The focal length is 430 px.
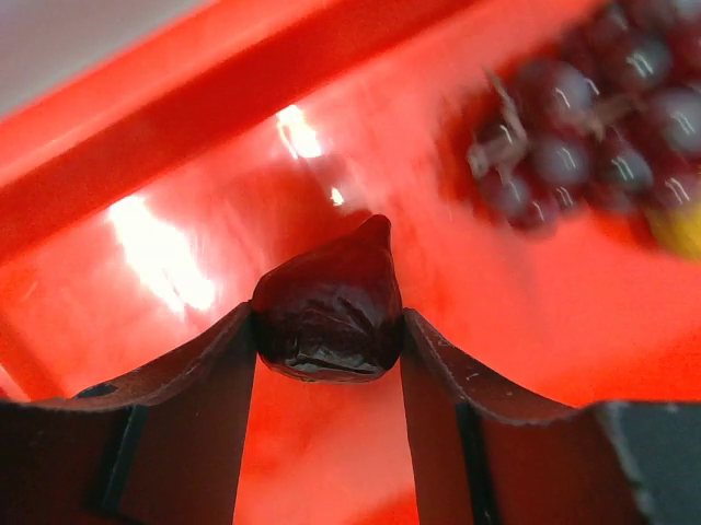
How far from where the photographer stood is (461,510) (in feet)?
0.247

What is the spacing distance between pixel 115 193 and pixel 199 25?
3.44 inches

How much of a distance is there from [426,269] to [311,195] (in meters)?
0.063

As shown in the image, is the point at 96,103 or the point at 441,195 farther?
the point at 441,195

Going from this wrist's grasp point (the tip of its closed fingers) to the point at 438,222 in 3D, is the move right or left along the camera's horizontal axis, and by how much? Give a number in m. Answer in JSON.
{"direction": "right", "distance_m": 0.047}

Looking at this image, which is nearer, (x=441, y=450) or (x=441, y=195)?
(x=441, y=450)

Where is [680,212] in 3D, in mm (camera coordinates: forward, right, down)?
(177, 138, -22)

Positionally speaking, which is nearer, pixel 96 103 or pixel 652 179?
pixel 96 103

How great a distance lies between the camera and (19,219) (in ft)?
0.474

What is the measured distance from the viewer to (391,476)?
22.0 centimetres

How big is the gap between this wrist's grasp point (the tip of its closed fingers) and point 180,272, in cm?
7.9

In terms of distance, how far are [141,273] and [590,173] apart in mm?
184

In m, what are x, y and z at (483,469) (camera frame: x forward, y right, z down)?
(0.063, 0.020, 0.030)

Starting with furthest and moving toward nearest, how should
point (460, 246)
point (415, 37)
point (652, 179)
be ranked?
1. point (460, 246)
2. point (415, 37)
3. point (652, 179)

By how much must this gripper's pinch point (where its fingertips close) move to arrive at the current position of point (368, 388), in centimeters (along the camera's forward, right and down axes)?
(6.1, 1.6, 4.3)

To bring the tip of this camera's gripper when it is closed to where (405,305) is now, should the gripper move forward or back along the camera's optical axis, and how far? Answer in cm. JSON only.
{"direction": "forward", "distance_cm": 5.4}

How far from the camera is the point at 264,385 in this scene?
8.04 inches

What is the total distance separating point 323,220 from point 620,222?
5.65 inches

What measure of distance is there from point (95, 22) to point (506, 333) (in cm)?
22.1

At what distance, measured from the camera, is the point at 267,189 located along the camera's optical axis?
0.184m

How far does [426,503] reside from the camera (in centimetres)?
10.6

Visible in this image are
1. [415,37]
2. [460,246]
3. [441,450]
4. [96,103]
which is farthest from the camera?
[460,246]

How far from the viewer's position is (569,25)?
0.605 ft

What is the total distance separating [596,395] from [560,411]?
0.189 meters

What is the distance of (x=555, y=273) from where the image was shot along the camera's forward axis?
0.682 feet

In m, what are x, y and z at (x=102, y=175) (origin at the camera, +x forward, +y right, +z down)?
(0.145, -0.084, -0.031)

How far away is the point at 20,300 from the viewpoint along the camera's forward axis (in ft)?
0.592
